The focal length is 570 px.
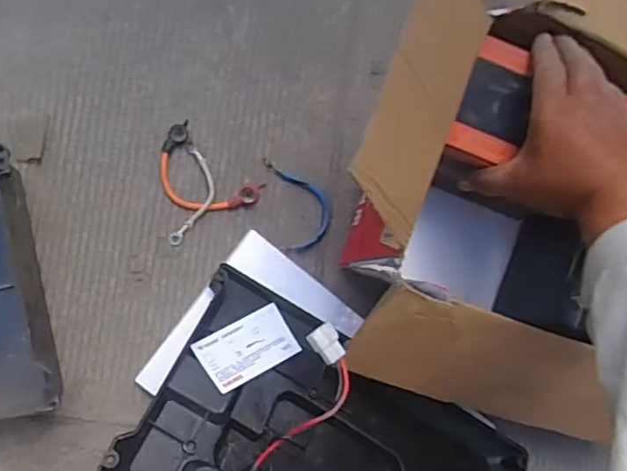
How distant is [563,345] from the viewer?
458 mm

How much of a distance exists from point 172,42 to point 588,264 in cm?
39.1

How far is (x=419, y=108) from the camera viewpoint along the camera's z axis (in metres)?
0.400

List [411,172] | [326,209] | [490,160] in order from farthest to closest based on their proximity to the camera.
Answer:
[326,209], [490,160], [411,172]

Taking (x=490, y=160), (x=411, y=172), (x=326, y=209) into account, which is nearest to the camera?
(x=411, y=172)

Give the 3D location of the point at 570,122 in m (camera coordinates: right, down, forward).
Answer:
(0.179, -0.079, 0.441)

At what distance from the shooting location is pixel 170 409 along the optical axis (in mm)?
427

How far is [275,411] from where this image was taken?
0.487 meters

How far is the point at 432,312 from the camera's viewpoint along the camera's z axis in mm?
437

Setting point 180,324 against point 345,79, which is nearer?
point 180,324

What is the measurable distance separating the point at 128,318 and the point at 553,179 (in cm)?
36.1

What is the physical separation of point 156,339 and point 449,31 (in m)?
0.340

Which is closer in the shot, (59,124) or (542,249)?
(59,124)

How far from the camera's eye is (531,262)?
601 millimetres

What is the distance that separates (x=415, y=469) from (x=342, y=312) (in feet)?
0.500

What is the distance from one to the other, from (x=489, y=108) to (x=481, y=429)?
0.956ft

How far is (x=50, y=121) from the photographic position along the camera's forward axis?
494 millimetres

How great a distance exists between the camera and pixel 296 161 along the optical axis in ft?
1.801

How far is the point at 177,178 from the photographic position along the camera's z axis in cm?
51.9

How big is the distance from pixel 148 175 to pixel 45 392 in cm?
21.5

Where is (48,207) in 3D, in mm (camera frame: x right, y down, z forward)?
(-240, -26, 485)

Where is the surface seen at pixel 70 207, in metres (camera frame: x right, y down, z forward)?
(-0.222, -0.026, 0.491)
